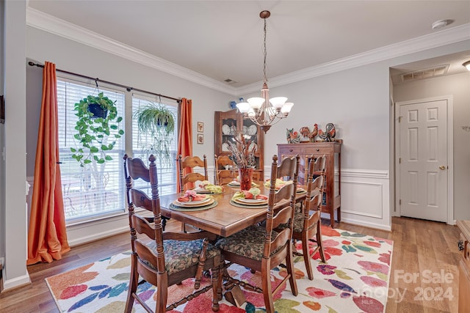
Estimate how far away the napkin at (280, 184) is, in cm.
237.9
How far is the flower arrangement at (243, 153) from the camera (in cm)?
200.4
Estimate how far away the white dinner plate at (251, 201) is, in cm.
170.7
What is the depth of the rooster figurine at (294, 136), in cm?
397.3
